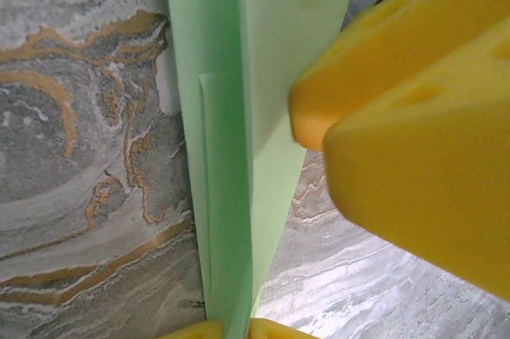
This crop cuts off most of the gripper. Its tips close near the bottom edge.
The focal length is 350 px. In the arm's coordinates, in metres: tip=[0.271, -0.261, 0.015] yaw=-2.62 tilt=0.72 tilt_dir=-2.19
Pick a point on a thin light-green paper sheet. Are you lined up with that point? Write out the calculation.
Thin light-green paper sheet: at (246, 44)
Going straight down, the gripper lands at: (232, 338)
Gap right in the image ≈ -0.003 m
Gap up in the image ≈ 0.072 m
Image right, in the arm's axes = (cos(yaw), sin(yaw)) = (cos(-2.62), sin(-2.62)) = (-0.867, -0.498)
Image up, in the arm's axes = (-sin(yaw), cos(yaw)) = (0.498, -0.867)
Move = gap right × image right + gap up × image up = -0.003 × (-0.867, -0.498) + 0.072 × (0.498, -0.867) = (0.038, -0.061) m
New position = tip + move = (0.271, -0.261) + (0.038, -0.061) = (0.309, -0.322) m
Length of the move = √(0.038² + (-0.061)²) = 0.072 m
Lined up (within 0.02 m)? 0.072 ≥ 0.02, so no
